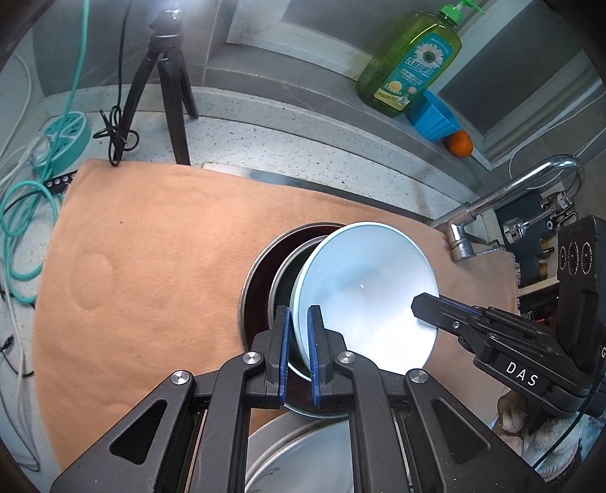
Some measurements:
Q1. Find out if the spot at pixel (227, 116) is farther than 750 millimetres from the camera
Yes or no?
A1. no

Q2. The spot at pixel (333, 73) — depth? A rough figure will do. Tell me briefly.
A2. Estimated at 327 millimetres.

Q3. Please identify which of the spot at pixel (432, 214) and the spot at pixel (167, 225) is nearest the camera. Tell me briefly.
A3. It's the spot at pixel (167, 225).

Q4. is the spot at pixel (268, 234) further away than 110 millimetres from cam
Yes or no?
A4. yes

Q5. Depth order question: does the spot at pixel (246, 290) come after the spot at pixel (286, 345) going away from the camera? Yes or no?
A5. yes

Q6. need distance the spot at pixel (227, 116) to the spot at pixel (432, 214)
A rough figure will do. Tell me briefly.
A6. I get 425 millimetres.

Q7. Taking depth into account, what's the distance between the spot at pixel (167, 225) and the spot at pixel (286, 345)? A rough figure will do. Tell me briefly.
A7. About 172 millimetres.

